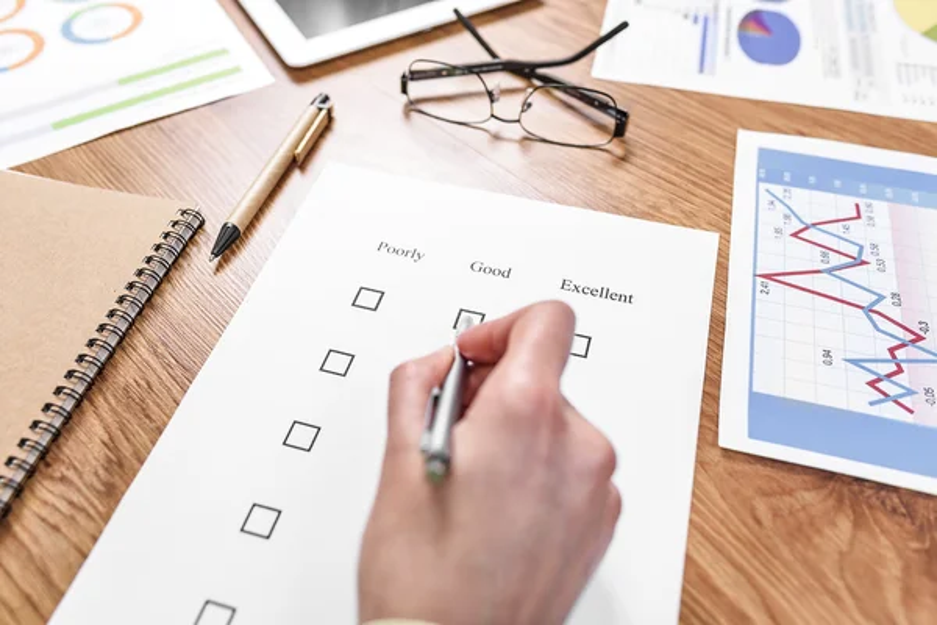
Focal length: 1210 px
Teleop here, how wide is the gold ballpoint pen seen at 275,171 so I can set the jaws? I need it in mm.
Answer: It measures about 11 mm.
How wide is the pen clip seen at 430,419, for grasping purposes? I need it in mm.
Answer: It measures about 5 mm.
For this photo, is the eyeglasses frame seen at 525,74 or the silver pen seen at 445,413 closer to the camera?
Answer: The silver pen, by the look of it.
length the eyeglasses frame seen at 525,74 please
I need it in mm.
Answer: close to 132 mm
What length does the eyeglasses seen at 537,102 have? I need it in mm.
Answer: That's around 137 mm.
